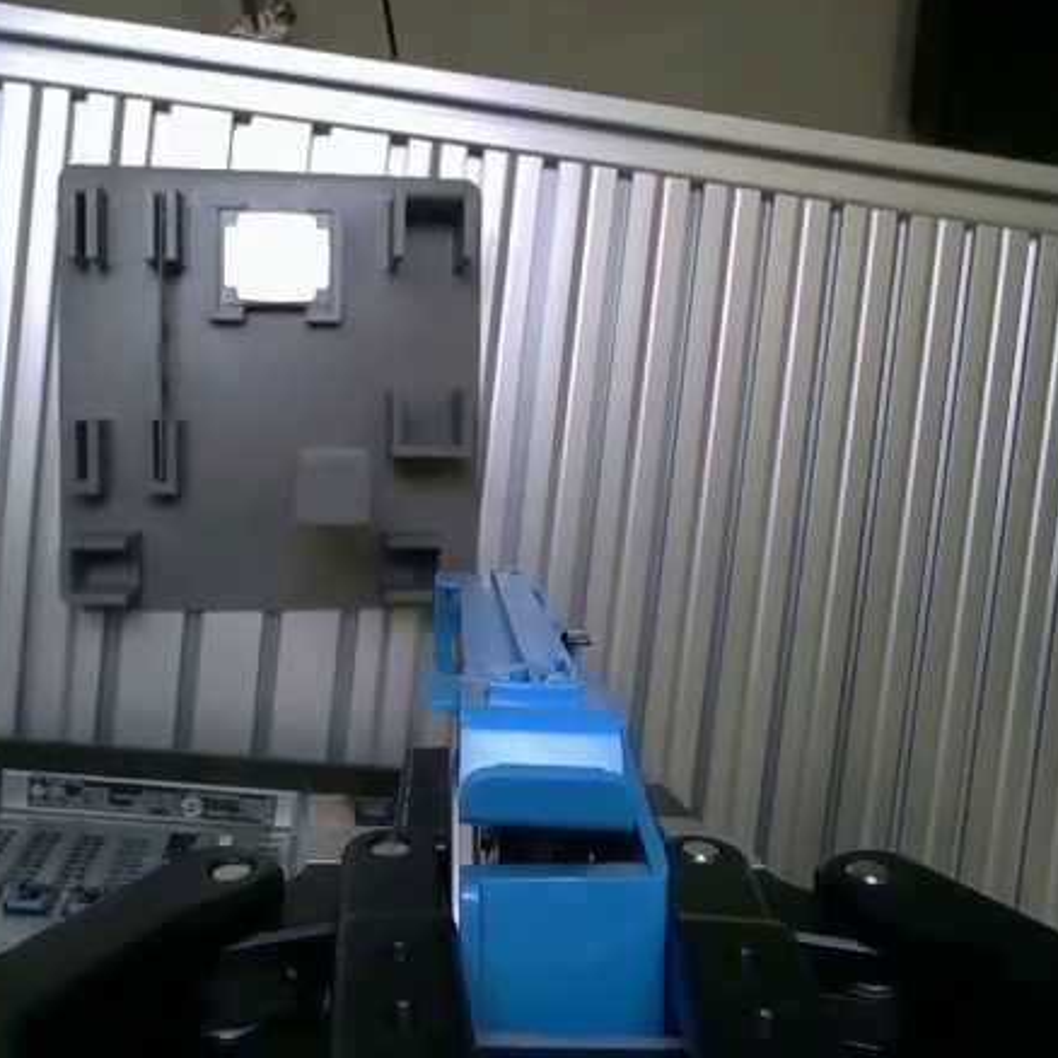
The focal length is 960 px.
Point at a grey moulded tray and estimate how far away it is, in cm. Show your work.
Pixel: (269, 332)
Endpoints: (269, 175), (269, 609)
Apparent size = 609 - 175 = 434 px
True size ~ 21.5 cm
Depth = focal length * true size / apparent size = 960 * 21.5 / 434 = 47.6 cm
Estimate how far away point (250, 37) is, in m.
0.890
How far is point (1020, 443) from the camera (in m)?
0.538
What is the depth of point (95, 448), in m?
0.448
